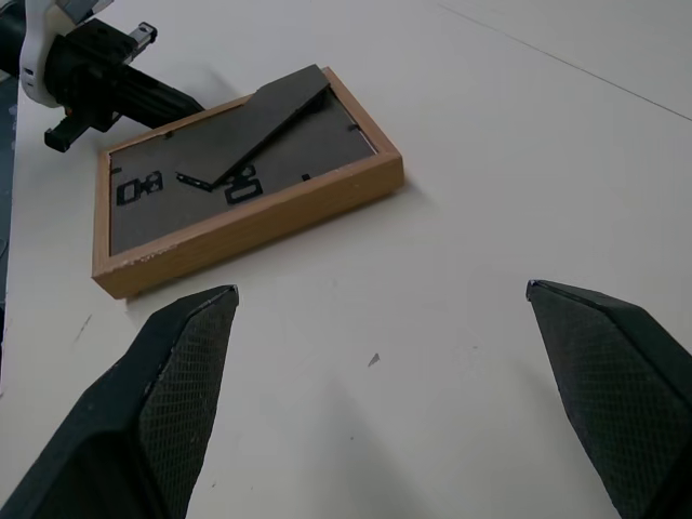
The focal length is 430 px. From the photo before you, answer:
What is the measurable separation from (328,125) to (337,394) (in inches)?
6.03

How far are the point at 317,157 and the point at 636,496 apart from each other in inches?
7.79

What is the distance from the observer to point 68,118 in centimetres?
27.8

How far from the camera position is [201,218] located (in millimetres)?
216

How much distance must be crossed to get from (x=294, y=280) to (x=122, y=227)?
97 millimetres

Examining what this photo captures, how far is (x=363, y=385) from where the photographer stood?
16.6cm

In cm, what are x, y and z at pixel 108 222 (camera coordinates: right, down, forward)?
(-12.4, -2.0, 22.8)

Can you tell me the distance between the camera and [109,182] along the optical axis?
25.3 centimetres

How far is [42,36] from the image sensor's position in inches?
9.85

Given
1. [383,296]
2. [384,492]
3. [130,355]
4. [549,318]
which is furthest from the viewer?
[383,296]

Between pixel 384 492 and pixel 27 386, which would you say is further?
pixel 27 386

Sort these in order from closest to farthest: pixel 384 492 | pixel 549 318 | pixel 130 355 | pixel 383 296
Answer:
pixel 130 355 → pixel 549 318 → pixel 384 492 → pixel 383 296

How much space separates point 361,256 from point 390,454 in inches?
3.65

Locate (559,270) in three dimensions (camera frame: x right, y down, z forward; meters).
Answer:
(0.094, 0.005, 0.183)

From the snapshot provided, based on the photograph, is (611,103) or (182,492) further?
(611,103)

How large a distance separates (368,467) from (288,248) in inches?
4.48

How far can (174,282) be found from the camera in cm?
22.1

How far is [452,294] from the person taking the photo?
18.6cm

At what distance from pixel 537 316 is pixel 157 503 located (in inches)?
3.40

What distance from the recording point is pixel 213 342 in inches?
3.41

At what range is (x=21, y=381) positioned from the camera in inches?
7.83

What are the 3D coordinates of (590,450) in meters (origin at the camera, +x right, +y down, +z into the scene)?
(0.046, 0.035, 0.078)

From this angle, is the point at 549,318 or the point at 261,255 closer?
the point at 549,318
